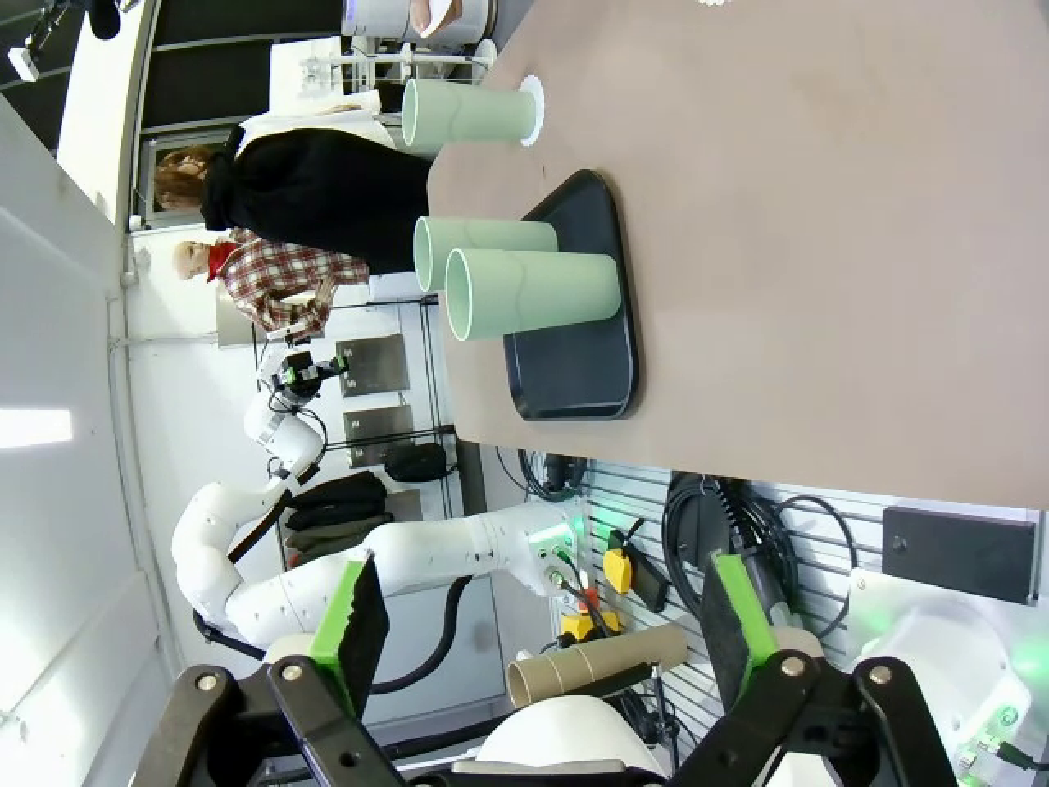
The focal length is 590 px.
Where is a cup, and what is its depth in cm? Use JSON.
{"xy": [500, 294], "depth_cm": 51.3}
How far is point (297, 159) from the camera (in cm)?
179.9
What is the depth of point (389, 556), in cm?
93.7
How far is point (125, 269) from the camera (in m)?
3.619
